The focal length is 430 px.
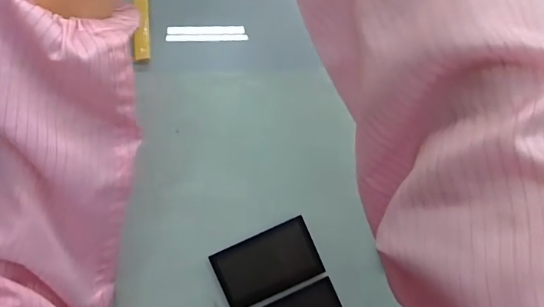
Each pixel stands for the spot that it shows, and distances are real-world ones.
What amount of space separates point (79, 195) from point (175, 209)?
0.117m

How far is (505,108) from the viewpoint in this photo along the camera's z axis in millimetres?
209

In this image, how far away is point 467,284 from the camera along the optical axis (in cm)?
20.6

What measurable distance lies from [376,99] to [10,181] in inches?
8.28

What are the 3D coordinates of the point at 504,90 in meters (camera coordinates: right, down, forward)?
(0.104, -0.029, 0.208)

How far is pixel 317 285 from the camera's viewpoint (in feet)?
1.248

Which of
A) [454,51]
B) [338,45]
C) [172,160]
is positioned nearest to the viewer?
[454,51]

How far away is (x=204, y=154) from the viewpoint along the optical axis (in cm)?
35.6

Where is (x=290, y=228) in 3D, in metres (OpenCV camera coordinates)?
(0.014, 0.063, 0.375)

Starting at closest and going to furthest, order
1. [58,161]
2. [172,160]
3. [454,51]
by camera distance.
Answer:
[454,51]
[58,161]
[172,160]

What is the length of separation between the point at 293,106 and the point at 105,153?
0.171 metres

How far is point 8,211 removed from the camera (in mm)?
236

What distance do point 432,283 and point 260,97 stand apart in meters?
0.196

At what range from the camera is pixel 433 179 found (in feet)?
0.732

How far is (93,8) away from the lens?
0.714ft

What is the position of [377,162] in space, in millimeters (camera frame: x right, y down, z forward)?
(62, 5, 271)

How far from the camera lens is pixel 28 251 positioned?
24.5cm

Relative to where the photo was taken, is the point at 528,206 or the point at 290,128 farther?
the point at 290,128

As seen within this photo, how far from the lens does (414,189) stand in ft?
0.763

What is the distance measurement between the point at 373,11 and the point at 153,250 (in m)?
0.252

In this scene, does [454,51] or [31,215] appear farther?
[31,215]

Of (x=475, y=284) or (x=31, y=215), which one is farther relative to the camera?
(x=31, y=215)

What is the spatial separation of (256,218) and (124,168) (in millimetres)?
141
